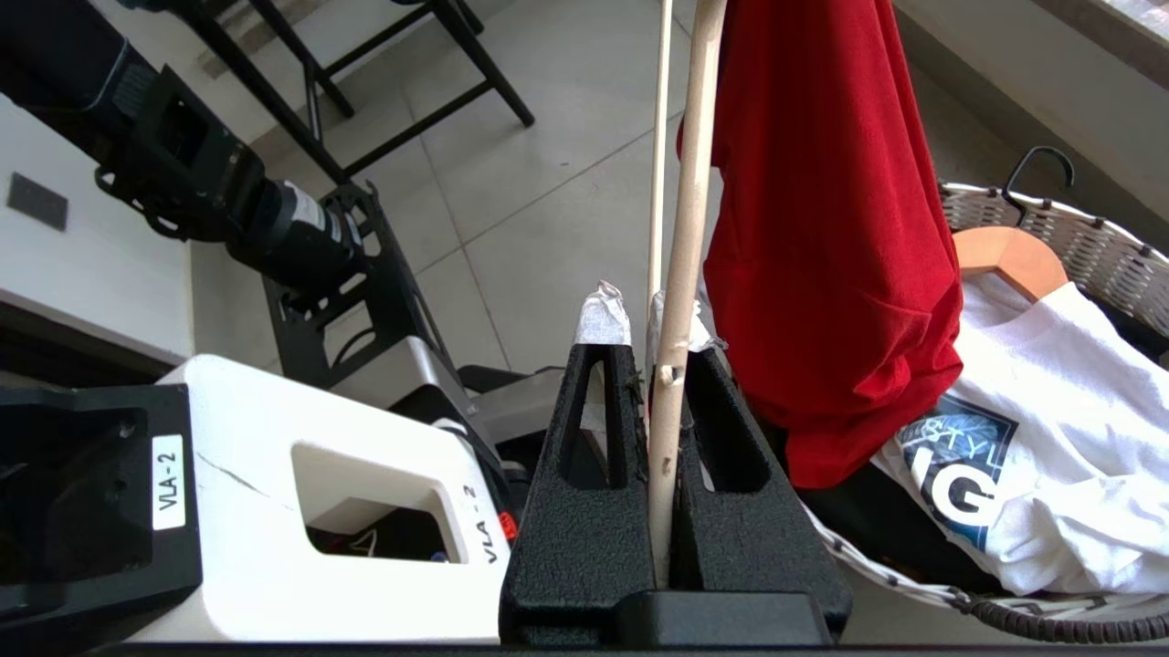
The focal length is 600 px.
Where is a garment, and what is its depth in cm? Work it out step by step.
Pixel: (1033, 462)
Edges: (1021, 297), (1021, 594)
Size in the image = 594 - 297 = 297 px
Real size ≈ 23.0 cm
Distance = focal length × real size / size in the image = 600 × 23.0 / 297 = 46.5 cm
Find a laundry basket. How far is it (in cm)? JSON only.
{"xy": [1118, 270], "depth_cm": 48.8}
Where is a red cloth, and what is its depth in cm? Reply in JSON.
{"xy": [834, 286], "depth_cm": 40.7}
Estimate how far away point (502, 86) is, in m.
1.164
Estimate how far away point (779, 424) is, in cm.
52.4
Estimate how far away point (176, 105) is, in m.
0.420
